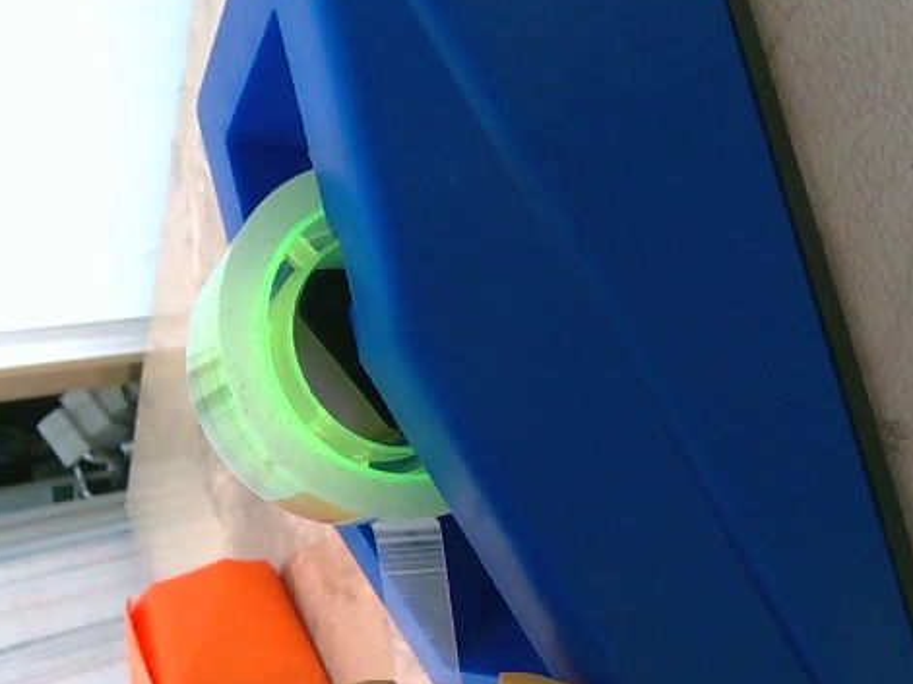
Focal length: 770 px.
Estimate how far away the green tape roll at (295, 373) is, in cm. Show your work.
Physical size ≈ 3.6 cm
Edges: (233, 239), (347, 521)
Apparent size = √((347 − 233)² + (521 − 239)²) = 304 px
Depth = focal length × physical size ÷ apparent size = 770 × 3.6 ÷ 304 = 9.1 cm
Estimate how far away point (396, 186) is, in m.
0.08
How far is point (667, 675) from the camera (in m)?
0.08
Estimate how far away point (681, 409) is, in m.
0.09
